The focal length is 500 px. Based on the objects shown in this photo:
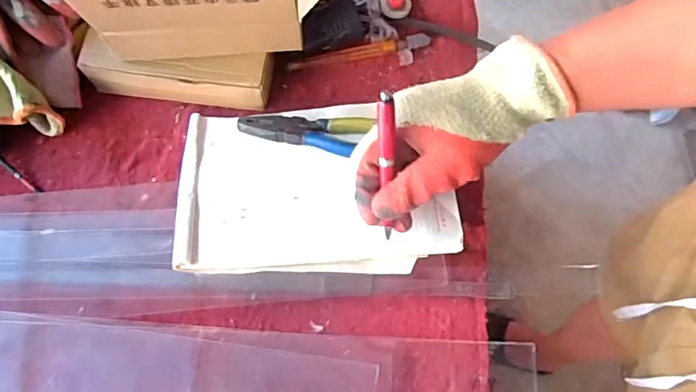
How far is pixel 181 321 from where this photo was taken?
46.5 centimetres

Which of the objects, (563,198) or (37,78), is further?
(563,198)

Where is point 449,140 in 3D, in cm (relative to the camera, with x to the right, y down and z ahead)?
(7.7, -4.2, 38.2)

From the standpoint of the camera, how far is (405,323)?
46.7 centimetres

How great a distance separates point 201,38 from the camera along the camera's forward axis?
485 millimetres

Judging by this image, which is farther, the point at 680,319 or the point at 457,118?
the point at 680,319

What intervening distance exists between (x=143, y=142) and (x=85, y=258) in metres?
0.131

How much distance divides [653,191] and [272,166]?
1274 mm

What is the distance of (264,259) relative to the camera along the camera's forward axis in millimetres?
455

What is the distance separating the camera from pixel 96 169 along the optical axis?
517mm

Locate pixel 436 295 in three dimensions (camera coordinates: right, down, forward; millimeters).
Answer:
(83, 93, 473)

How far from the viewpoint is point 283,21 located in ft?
1.521

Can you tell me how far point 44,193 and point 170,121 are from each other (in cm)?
14.0

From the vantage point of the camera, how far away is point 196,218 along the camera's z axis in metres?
0.460

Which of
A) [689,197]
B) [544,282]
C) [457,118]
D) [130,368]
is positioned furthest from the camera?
[544,282]

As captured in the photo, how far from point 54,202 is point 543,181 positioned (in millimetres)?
1176

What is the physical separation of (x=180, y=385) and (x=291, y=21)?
1.111 feet

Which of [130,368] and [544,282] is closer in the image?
[130,368]

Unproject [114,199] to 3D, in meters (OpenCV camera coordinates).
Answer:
(-0.229, 0.003, 0.494)

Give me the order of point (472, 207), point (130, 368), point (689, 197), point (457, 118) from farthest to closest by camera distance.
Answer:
point (689, 197) → point (472, 207) → point (130, 368) → point (457, 118)

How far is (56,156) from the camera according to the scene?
528 mm

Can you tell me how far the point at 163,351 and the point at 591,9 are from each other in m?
1.777

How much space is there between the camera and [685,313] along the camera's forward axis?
0.526 metres
